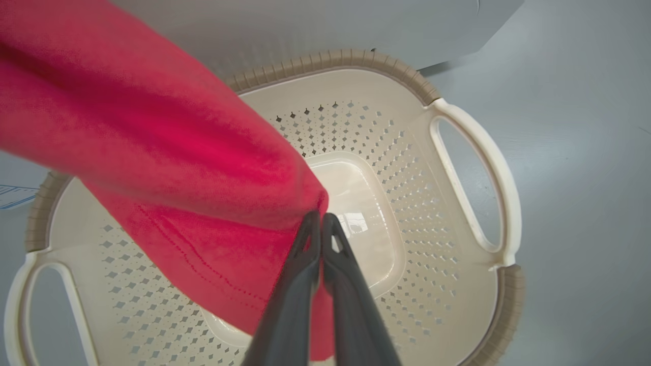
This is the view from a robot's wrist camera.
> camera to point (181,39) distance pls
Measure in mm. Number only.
153
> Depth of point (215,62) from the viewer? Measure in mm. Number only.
175
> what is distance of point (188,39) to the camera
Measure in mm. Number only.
154
